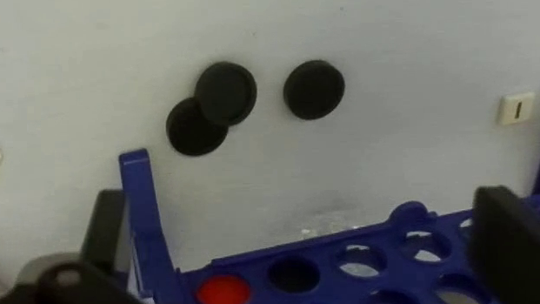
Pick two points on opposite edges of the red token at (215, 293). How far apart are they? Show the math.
Physical span ≈ 2.6 cm
Edge pixels: (196, 293), (250, 293)
Span in pixels = 250 − 196 = 54 px
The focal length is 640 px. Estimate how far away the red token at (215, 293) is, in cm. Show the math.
Distance from the camera = focal length × physical span / span in pixels = 640 × 2.6 / 54 = 30.8 cm
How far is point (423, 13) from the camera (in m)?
0.321
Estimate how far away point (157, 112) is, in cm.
31.3
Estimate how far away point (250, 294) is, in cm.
29.8
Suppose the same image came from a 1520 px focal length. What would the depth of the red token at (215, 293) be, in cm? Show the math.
Distance from the camera = focal length × physical span / span in pixels = 1520 × 2.6 / 54 = 73.2 cm
